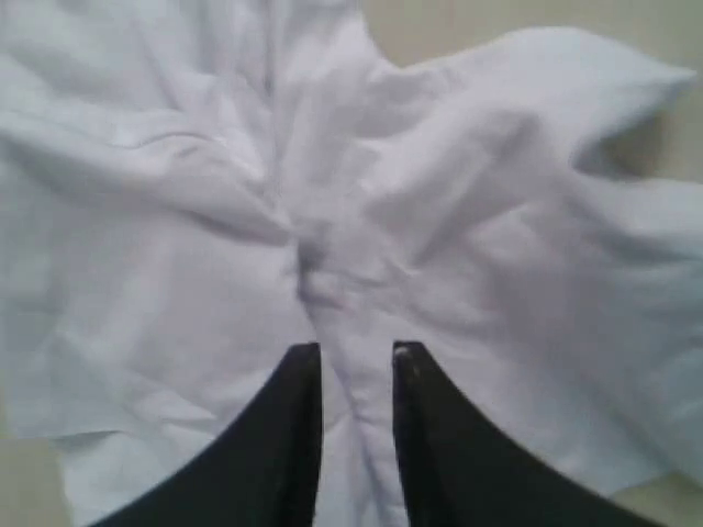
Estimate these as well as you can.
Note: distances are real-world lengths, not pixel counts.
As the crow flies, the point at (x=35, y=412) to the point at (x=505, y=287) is 9.8 inches.
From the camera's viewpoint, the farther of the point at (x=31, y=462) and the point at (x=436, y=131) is the point at (x=31, y=462).
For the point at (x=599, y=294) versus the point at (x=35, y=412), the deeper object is the point at (x=35, y=412).
